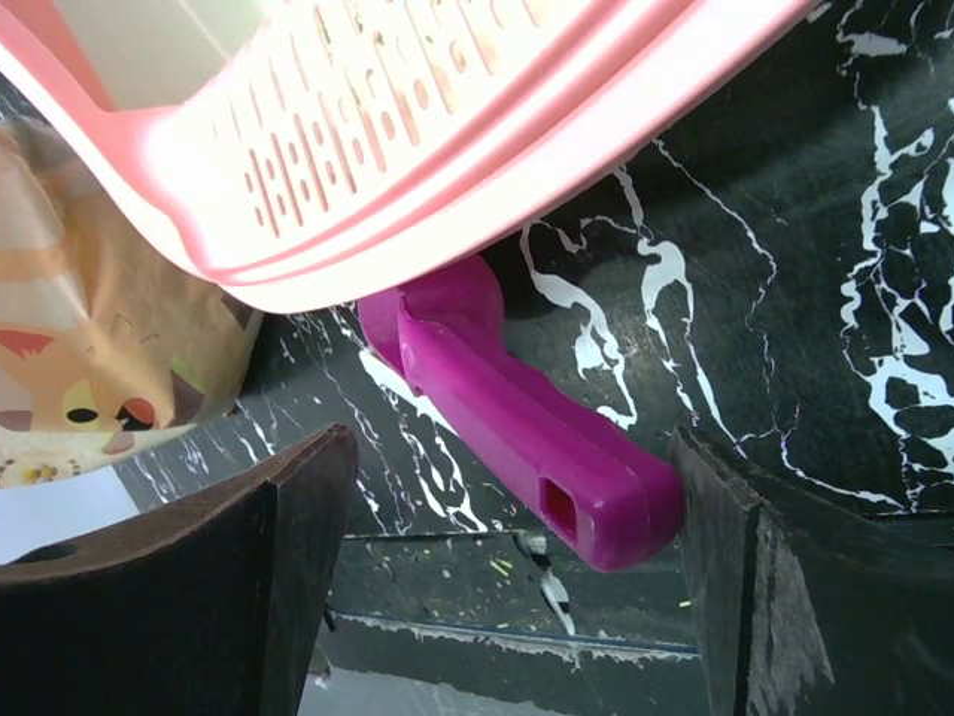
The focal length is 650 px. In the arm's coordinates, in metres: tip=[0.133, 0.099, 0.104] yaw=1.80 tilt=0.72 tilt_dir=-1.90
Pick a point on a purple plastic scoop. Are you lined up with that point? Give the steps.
Purple plastic scoop: at (596, 488)
Spot straight below the gripper: (521, 431)
Offset right in the picture ≈ 0.026 m
Offset up in the picture ≈ 0.002 m
Picture right, in the arm's axes = (cos(yaw), sin(yaw)) = (cos(1.80), sin(1.80)) = (-0.227, 0.974)
Picture up, in the arm's axes = (-sin(yaw), cos(yaw)) = (-0.974, -0.227)
Move = offset right × picture right + offset up × picture up = 0.026 × (-0.227, 0.974) + 0.002 × (-0.974, -0.227) = (-0.008, 0.025) m
Goal = tip + move = (0.133, 0.099) + (-0.008, 0.025) = (0.125, 0.124) m
Distance to move = √((-0.008)² + 0.025²) = 0.026 m
Lined up (within 0.02 m)? 0.026 ≥ 0.02, so no
